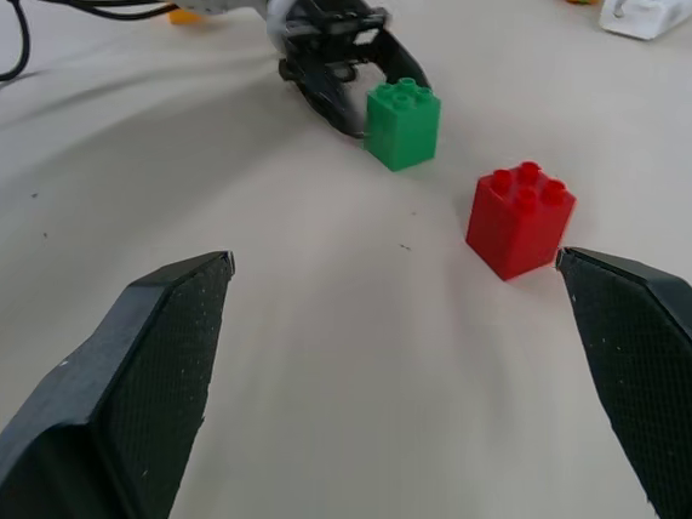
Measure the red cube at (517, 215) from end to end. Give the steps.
Actual span ≈ 5.4 cm
Endpoints: (495, 273), (537, 164)
Span in pixels = sqrt((537 - 495)^2 + (273 - 164)^2) = 117 px
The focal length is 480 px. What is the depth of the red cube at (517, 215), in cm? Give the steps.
Distance from the camera = focal length * actual span / span in pixels = 480 * 5.4 / 117 = 22.2 cm
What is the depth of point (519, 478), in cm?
15.3
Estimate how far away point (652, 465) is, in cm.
7.0
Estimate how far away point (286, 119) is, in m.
0.336
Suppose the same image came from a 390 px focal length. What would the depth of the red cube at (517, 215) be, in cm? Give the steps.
Distance from the camera = focal length * actual span / span in pixels = 390 * 5.4 / 117 = 18.0 cm
